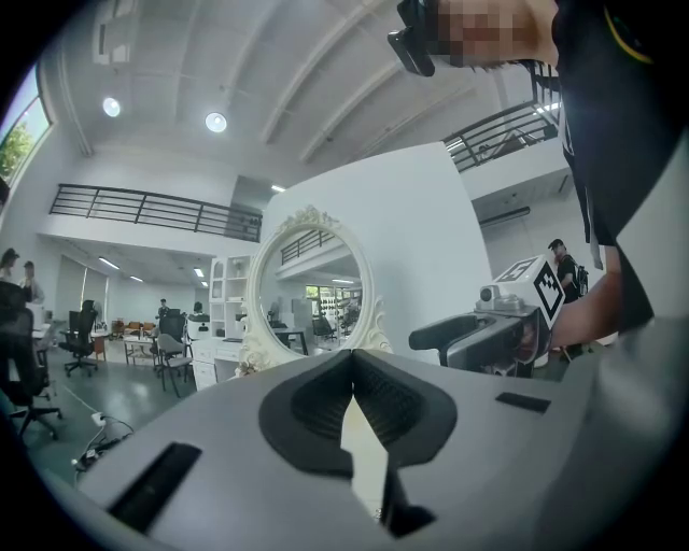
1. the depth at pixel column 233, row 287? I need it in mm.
2046 millimetres
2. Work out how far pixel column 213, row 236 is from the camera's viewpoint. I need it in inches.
123.0 inches
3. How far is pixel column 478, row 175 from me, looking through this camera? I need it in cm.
177.4 centimetres
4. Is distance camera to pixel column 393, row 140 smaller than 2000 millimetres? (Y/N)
N
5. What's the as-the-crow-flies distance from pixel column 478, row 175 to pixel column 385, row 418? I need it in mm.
2971 millimetres
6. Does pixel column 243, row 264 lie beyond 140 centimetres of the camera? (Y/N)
Y
